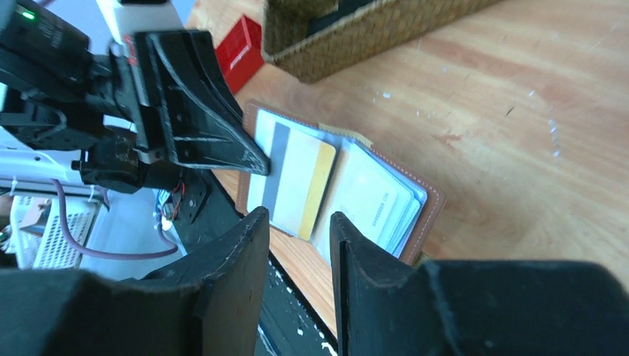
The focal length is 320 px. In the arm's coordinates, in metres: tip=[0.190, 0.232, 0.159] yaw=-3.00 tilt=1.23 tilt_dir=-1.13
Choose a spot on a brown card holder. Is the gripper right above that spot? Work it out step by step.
Brown card holder: at (412, 252)
Spot straight below the gripper: (421, 230)
Gap right in the picture ≈ 0.020 m (measured parallel to the ground, though from here the point appears left of the landing spot)
Gap up in the picture ≈ -0.018 m
Picture right, in the arm's axes = (cos(yaw), sin(yaw)) = (cos(-3.00), sin(-3.00)) = (-0.990, -0.141)
Picture up, in the arm's axes = (-sin(yaw), cos(yaw)) = (0.141, -0.990)
Move = gap right × picture right + gap up × picture up = 0.020 × (-0.990, -0.141) + (-0.018) × (0.141, -0.990) = (-0.022, 0.015) m
Goal = tip + move = (0.190, 0.232) + (-0.022, 0.015) = (0.168, 0.247) m
Length of the move = √((-0.022)² + 0.015²) = 0.027 m
Lined up (within 0.02 m)? 0.027 ≥ 0.02, so no
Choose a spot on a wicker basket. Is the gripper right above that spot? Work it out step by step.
Wicker basket: at (387, 22)
Spot straight below the gripper: (421, 230)
Gap right in the picture ≈ 0.005 m (measured parallel to the ground, though from here the point appears left of the landing spot)
Gap up in the picture ≈ 0.168 m
Picture right, in the arm's axes = (cos(yaw), sin(yaw)) = (cos(-3.00), sin(-3.00)) = (-0.990, -0.141)
Picture up, in the arm's axes = (-sin(yaw), cos(yaw)) = (0.141, -0.990)
Move = gap right × picture right + gap up × picture up = 0.005 × (-0.990, -0.141) + 0.168 × (0.141, -0.990) = (0.019, -0.167) m
Goal = tip + move = (0.190, 0.232) + (0.019, -0.167) = (0.209, 0.065) m
Length of the move = √(0.019² + (-0.167)²) = 0.168 m
Lined up (within 0.02 m)? 0.168 ≥ 0.02, so no
